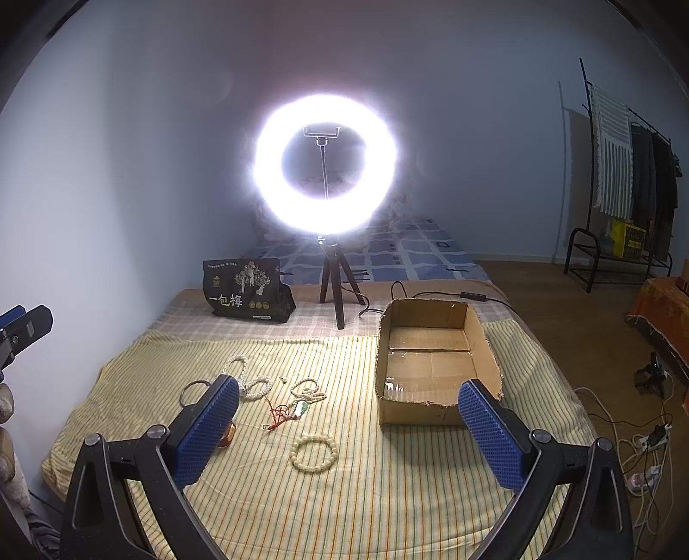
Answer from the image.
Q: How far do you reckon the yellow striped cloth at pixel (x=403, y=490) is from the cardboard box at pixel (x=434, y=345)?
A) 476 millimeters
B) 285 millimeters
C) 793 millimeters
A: B) 285 millimeters
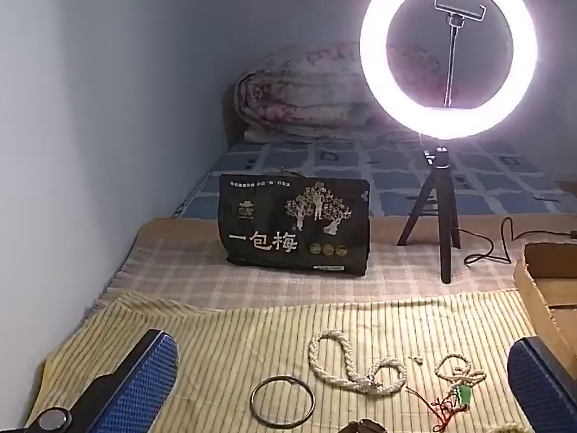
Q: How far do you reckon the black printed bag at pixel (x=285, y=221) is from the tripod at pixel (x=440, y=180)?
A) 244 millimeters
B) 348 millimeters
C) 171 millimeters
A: A) 244 millimeters
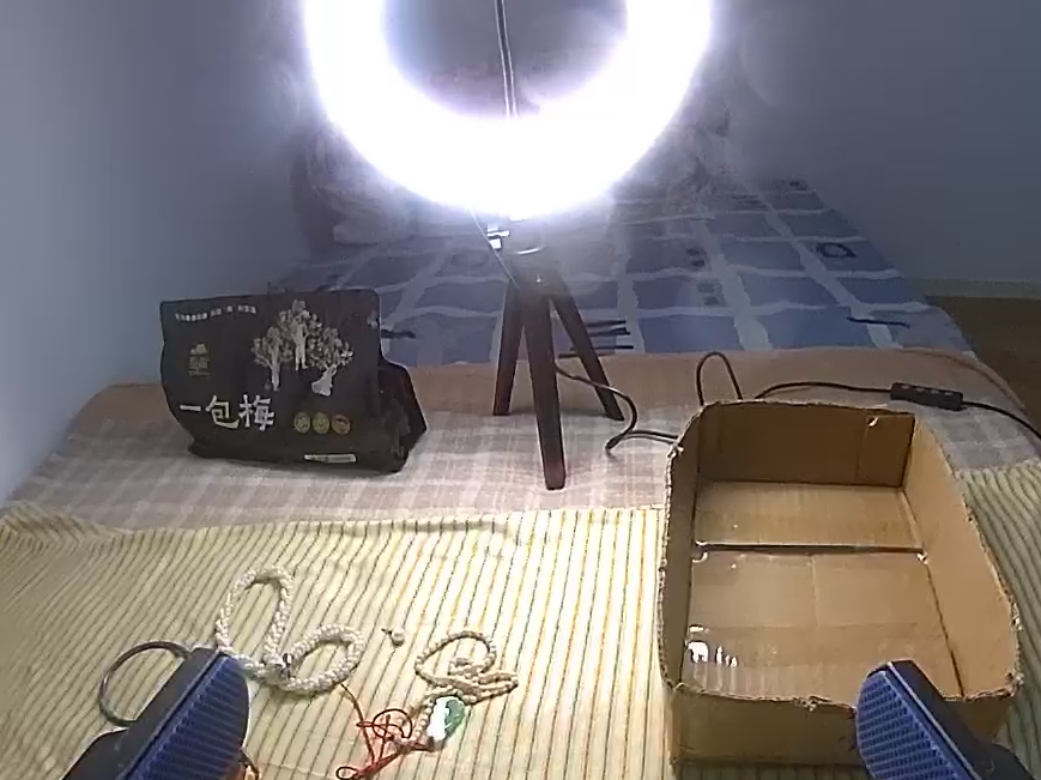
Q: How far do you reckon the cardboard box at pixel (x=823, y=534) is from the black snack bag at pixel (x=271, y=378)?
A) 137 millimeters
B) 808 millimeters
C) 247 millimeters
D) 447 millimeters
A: D) 447 millimeters
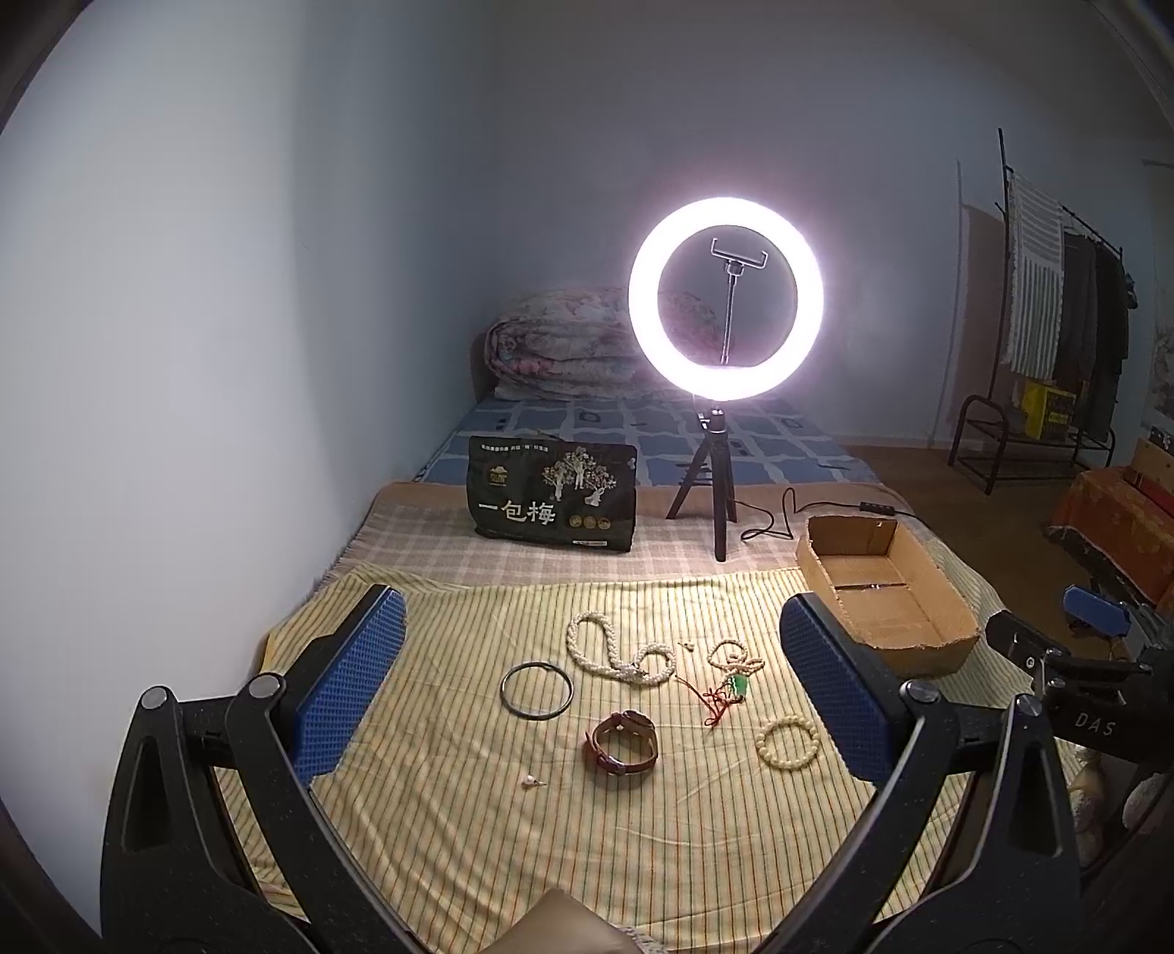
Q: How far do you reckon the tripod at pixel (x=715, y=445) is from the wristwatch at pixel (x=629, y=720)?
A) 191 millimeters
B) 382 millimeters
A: B) 382 millimeters
